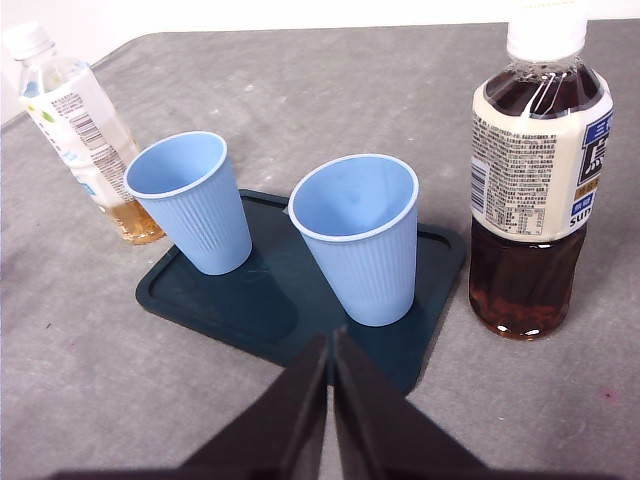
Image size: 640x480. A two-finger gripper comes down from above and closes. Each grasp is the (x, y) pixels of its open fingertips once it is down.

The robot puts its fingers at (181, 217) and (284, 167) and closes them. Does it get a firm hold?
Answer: No

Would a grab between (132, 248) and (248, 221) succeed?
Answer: No

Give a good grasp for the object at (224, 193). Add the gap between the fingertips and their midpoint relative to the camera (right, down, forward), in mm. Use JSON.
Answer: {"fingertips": [[139, 214], [240, 165]], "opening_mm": 90, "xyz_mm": [-112, -40, 369]}

